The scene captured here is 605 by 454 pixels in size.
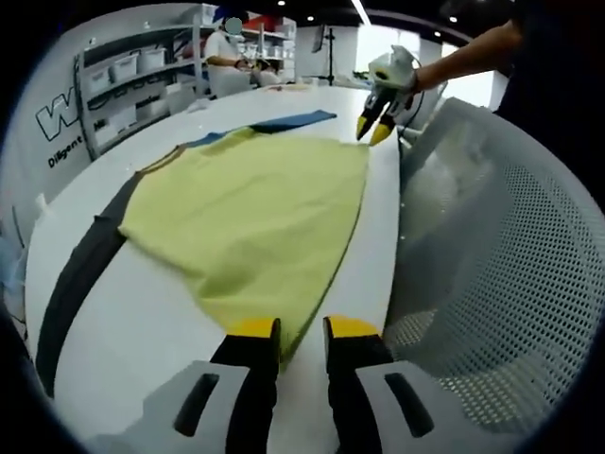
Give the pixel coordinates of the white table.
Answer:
[132,322]

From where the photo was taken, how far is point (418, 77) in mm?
255

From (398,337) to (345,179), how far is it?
20.6 centimetres

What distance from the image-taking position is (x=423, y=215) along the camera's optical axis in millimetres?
201

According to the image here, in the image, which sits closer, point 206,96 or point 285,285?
point 285,285

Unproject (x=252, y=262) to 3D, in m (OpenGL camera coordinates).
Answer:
(-0.045, -0.030, -0.162)

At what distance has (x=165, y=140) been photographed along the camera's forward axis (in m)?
0.463

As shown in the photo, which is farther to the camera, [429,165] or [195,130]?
[195,130]

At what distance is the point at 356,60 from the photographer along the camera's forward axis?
3.873 meters

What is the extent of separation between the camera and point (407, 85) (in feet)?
0.810

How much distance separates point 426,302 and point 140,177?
0.472 m

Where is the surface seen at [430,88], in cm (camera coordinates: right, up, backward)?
(24.9, 27.5, -27.1)

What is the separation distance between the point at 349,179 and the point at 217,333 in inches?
9.35

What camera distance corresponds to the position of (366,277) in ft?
0.521

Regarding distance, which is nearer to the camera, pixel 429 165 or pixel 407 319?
pixel 407 319

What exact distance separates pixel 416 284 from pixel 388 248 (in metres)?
0.048

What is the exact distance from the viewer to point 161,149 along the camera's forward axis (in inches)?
15.79

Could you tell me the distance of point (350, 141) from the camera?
0.385 metres

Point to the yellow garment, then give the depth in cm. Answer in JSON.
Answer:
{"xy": [255, 208], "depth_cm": 21.4}
